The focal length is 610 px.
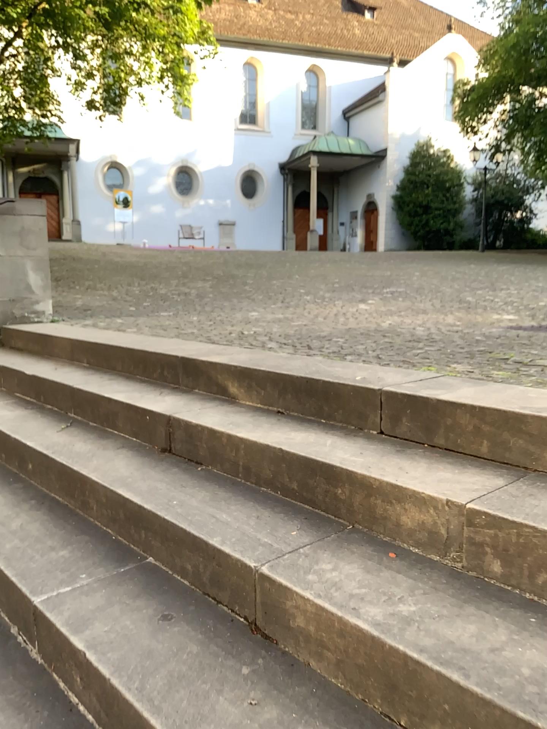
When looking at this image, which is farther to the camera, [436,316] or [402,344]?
[436,316]

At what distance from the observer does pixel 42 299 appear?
15.2 feet

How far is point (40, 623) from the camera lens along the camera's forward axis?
151 centimetres

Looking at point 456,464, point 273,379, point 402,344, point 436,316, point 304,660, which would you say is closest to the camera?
point 304,660

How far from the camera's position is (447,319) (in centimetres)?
447

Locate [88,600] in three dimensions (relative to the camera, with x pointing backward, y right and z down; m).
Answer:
(-1.50, -0.45, 0.60)

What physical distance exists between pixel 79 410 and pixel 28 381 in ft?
2.38

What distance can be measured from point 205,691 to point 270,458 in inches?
29.4

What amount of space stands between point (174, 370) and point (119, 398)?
0.38 m

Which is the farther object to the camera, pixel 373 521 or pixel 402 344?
pixel 402 344

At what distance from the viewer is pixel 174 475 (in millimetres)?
2008

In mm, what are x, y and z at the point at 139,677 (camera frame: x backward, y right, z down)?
(-1225, -266, 645)

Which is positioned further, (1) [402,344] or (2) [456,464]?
(1) [402,344]

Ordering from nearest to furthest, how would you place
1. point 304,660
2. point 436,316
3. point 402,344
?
point 304,660 < point 402,344 < point 436,316

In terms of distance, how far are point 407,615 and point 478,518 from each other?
0.28 m

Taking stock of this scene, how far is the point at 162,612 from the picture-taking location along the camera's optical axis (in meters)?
1.45

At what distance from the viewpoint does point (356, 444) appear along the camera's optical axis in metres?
1.81

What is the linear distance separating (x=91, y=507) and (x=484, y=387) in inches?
51.9

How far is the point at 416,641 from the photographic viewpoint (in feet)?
3.58

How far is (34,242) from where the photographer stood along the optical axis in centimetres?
464

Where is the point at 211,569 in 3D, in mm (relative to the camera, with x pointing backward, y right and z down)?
(-1504, -151, 525)

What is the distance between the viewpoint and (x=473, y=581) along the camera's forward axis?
4.30 feet

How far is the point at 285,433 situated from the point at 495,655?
99cm
